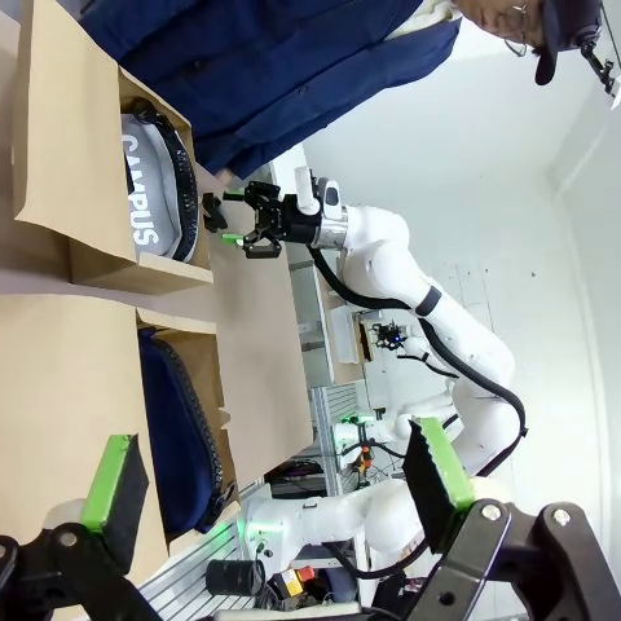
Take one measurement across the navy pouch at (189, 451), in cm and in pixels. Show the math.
Actual span ≈ 19.7 cm
Endpoints: (173, 350), (203, 533)
Span in pixels = sqrt((203 - 173)^2 + (533 - 350)^2) = 185 px
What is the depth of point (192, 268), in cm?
55.1
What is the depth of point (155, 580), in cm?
71.4
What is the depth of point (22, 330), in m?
0.32
